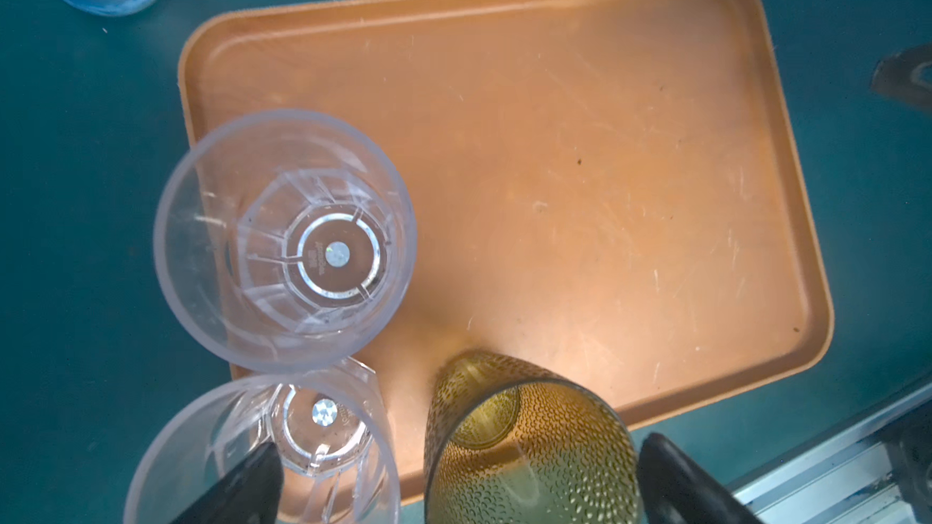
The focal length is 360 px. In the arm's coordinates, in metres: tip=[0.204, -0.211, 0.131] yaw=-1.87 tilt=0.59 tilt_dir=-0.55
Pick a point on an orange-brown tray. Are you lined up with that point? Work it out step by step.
Orange-brown tray: at (572, 112)
Spot straight below the gripper: (421, 363)
Offset right in the picture ≈ 0.098 m
Offset up in the picture ≈ 0.146 m
Picture right, in the arm's axes = (cos(yaw), sin(yaw)) = (cos(-1.87), sin(-1.87)) = (-0.295, -0.956)
Picture up, in the arm's axes = (-sin(yaw), cos(yaw)) = (0.956, -0.295)
Move = offset right × picture right + offset up × picture up = 0.098 × (-0.295, -0.956) + 0.146 × (0.956, -0.295) = (0.111, -0.137) m
Target = tip + move = (0.204, -0.211) + (0.111, -0.137) = (0.315, -0.348) m
Length of the move = √(0.111² + (-0.137)²) = 0.176 m
Lined up (within 0.02 m)? 0.176 ≥ 0.02, so no
